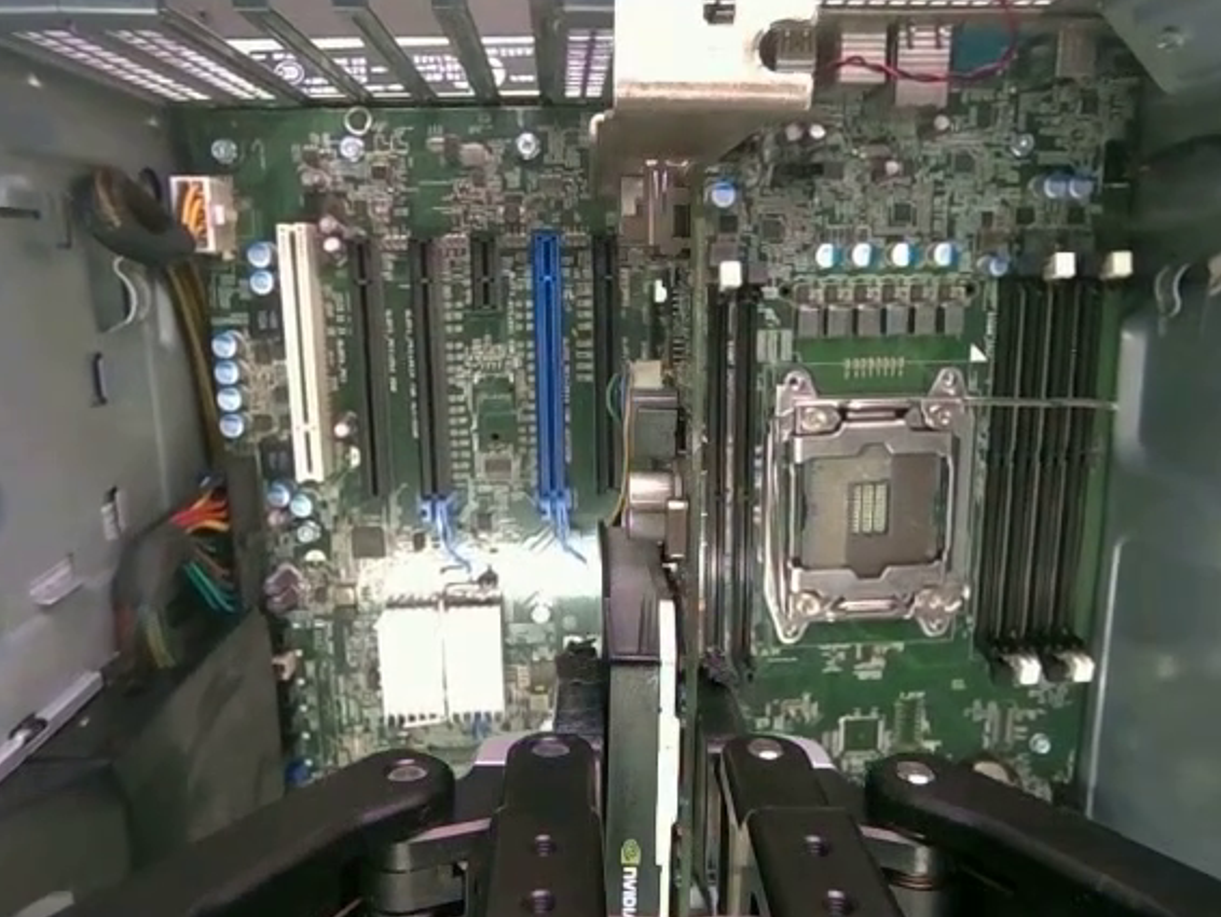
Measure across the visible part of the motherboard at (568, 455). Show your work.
Real size ~ 30.0 cm
Edges: (269, 484), (1104, 406)
Apparent size = sqrt((1104 - 269)**2 + (484 - 406)**2) = 839 px
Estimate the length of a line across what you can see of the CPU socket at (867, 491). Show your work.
Real size ~ 8.3 cm
Edges: (867, 398), (867, 618)
Apparent size = 618 - 398 = 220 px
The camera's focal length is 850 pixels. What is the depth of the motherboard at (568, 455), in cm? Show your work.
Distance from the camera = focal length * real size / apparent size = 850 * 30.0 / 839 = 30.4 cm
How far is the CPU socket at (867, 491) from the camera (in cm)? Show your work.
Distance from the camera = focal length * real size / apparent size = 850 * 8.3 / 220 = 32.1 cm
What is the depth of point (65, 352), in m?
0.220
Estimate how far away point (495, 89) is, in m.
0.263
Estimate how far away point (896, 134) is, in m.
0.289
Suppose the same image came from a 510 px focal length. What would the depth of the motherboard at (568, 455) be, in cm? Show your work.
Distance from the camera = focal length * real size / apparent size = 510 * 30.0 / 839 = 18.2 cm
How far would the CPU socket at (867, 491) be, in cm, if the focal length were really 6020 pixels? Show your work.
Distance from the camera = focal length * real size / apparent size = 6020 * 8.3 / 220 = 227.1 cm
